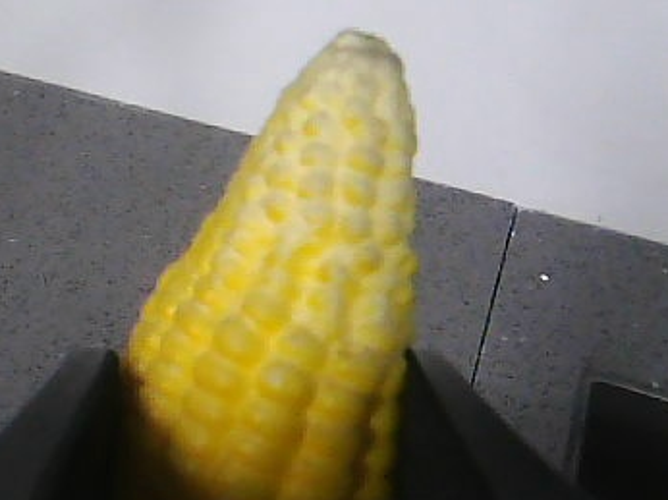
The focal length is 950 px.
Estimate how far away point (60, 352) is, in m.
0.546
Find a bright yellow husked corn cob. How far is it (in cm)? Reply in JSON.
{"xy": [263, 365], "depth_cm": 10.4}
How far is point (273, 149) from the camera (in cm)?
11.4
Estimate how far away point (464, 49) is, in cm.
51.7
